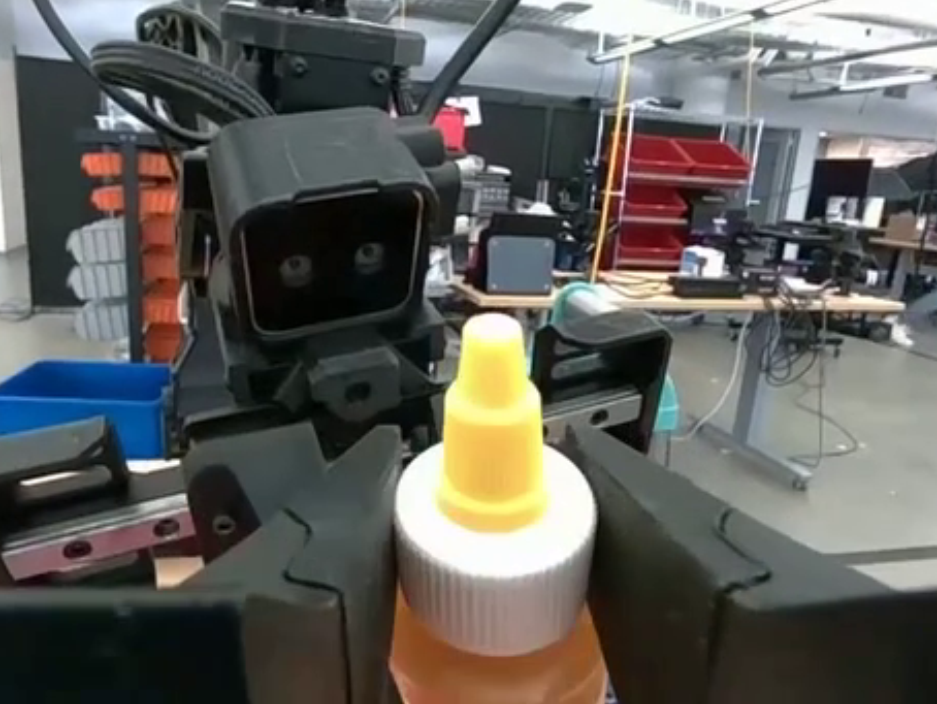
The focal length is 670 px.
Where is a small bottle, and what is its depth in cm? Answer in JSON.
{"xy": [496, 643], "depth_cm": 8.0}
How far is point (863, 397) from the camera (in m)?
3.778
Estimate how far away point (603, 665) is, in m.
0.093
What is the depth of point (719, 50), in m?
5.118
